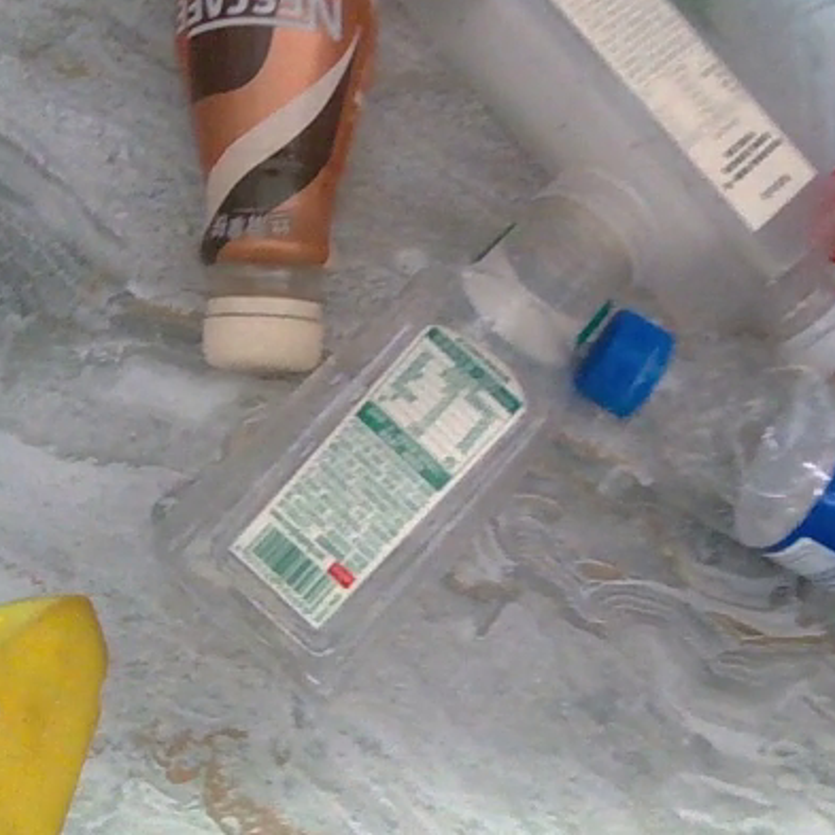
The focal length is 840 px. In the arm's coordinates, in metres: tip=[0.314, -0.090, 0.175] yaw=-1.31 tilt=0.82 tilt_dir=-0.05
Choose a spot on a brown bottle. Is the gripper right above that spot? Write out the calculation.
Brown bottle: pixel (266, 49)
Going straight down, the gripper lands at: (374, 624)
Offset right in the picture ≈ -0.034 m
Offset up in the picture ≈ 0.144 m
Picture right, in the arm's axes = (cos(yaw), sin(yaw)) = (cos(-1.31), sin(-1.31)) = (0.258, -0.966)
Picture up, in the arm's axes = (-sin(yaw), cos(yaw)) = (0.966, 0.258)
Move = offset right * picture right + offset up * picture up = -0.034 * (0.258, -0.966) + 0.144 * (0.966, 0.258) = (0.130, 0.070) m
New position = tip + move = (0.314, -0.090) + (0.130, 0.070) = (0.444, -0.020) m
Length of the move = sqrt(0.130^2 + 0.070^2) = 0.148 m
Lined up (within 0.02 m)? 0.148 >= 0.02, so no
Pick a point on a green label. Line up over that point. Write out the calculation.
Green label: pixel (372, 474)
Going straight down, the gripper lands at: (374, 624)
Offset right in the picture ≈ -0.002 m
Offset up in the picture ≈ 0.032 m
Picture right, in the arm's axes = (cos(yaw), sin(yaw)) = (cos(-1.31), sin(-1.31)) = (0.258, -0.966)
Picture up, in the arm's axes = (-sin(yaw), cos(yaw)) = (0.966, 0.258)
Move = offset right * picture right + offset up * picture up = -0.002 * (0.258, -0.966) + 0.032 * (0.966, 0.258) = (0.030, 0.010) m
New position = tip + move = (0.314, -0.090) + (0.030, 0.010) = (0.344, -0.080) m
Length of the move = sqrt(0.030^2 + 0.010^2) = 0.032 m
Lined up to begin with (within 0.02 m)? 0.032 >= 0.02, so no
